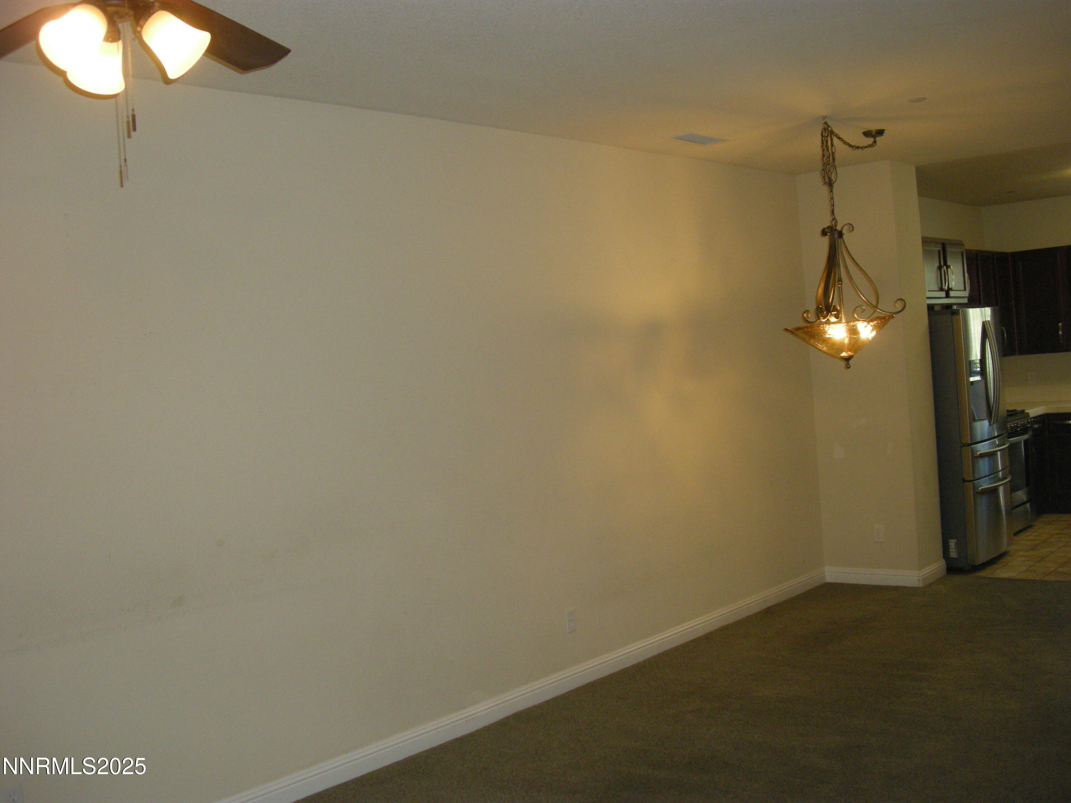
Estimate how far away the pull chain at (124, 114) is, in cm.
220.0
